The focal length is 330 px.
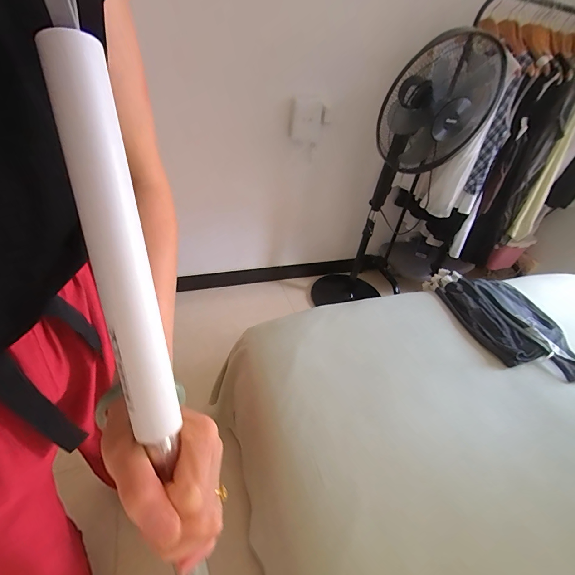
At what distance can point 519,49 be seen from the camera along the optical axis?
3.721ft

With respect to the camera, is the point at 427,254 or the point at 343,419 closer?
the point at 343,419

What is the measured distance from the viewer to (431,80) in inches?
39.04

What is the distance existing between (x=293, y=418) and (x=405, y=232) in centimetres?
135.4

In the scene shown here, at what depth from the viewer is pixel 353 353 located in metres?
0.888

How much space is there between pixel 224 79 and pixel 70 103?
1493 mm

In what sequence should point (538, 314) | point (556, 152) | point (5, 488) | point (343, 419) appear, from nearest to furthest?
point (5, 488), point (343, 419), point (538, 314), point (556, 152)

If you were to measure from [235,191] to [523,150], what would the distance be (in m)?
1.214

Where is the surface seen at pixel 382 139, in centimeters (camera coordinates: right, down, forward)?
(32.0, -49.5, 110.1)

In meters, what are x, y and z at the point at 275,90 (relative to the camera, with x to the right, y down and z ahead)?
(-0.048, -0.819, 1.361)

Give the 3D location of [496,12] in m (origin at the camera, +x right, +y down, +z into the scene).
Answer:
(0.706, -0.930, 1.111)

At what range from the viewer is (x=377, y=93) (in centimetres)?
111.5

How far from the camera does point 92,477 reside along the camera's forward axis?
3.120 ft

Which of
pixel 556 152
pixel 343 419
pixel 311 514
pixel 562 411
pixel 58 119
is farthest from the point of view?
pixel 556 152

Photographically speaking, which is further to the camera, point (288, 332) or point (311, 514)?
point (288, 332)

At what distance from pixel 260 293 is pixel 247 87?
947 mm

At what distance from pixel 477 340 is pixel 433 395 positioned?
0.886 ft

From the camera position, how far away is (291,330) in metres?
0.951

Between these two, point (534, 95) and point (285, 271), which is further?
point (285, 271)

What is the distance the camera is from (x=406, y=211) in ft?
5.315

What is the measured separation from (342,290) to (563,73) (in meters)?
1.162

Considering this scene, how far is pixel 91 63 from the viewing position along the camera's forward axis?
0.160 metres

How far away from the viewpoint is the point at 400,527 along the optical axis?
615mm
